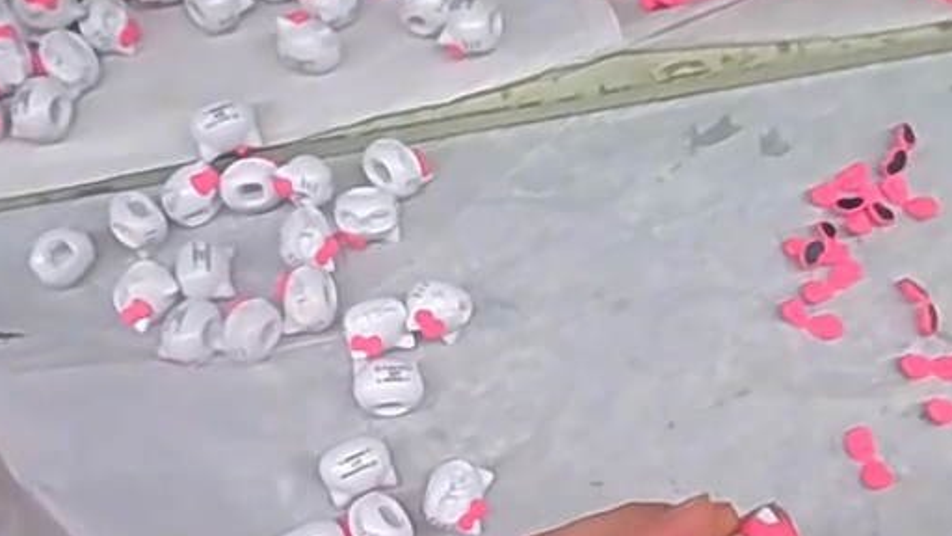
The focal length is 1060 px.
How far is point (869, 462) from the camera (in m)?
0.388
